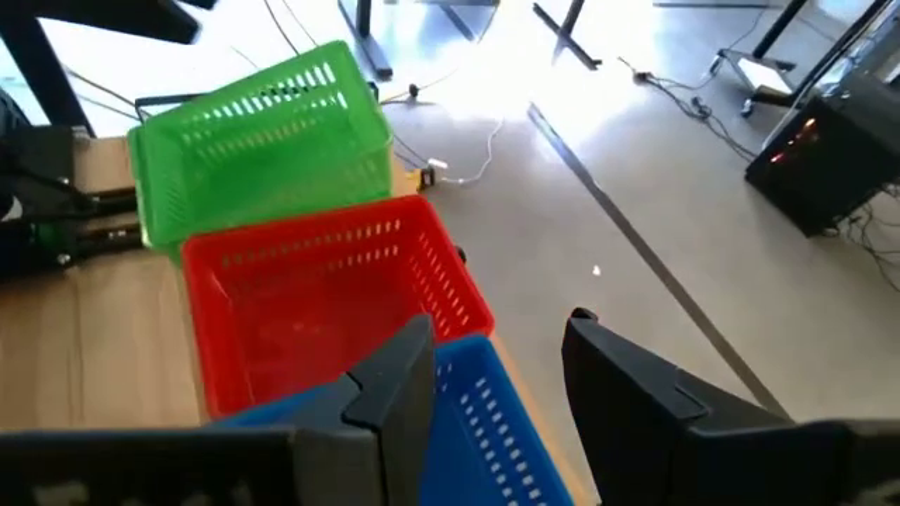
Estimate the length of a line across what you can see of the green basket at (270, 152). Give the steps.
Actual span ≈ 17.0 cm
Opposite edges: (136, 187), (380, 113)
Apparent span = √((380 - 136)² + (187 - 113)²) = 255 px
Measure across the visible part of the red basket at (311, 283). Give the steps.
Actual span ≈ 15.8 cm
Opposite edges: (195, 330), (454, 249)
Apparent span = √((454 - 195)² + (330 - 249)²) = 271 px
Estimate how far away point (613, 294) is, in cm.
178.3
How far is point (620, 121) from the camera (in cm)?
262.4
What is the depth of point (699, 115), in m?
2.902
